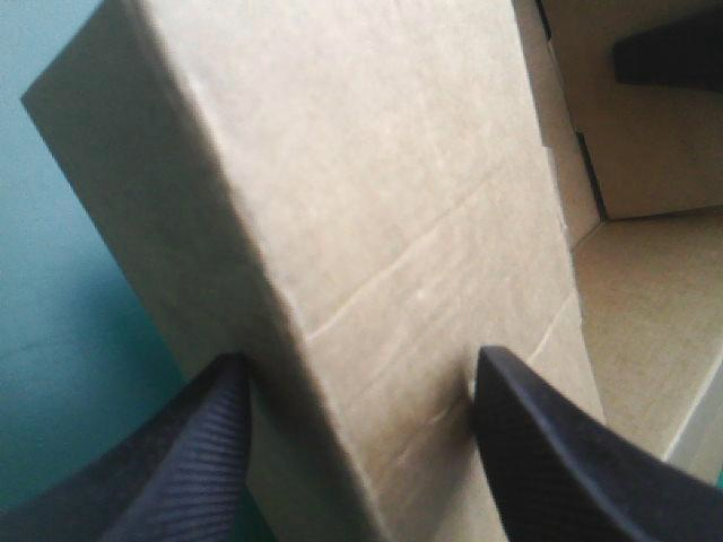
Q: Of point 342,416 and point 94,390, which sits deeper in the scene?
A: point 94,390
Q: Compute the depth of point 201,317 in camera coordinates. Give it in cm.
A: 12.6 cm
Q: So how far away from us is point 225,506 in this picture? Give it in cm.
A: 10.0 cm
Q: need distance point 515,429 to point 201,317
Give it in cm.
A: 7.1 cm
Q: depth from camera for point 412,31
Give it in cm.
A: 12.5 cm
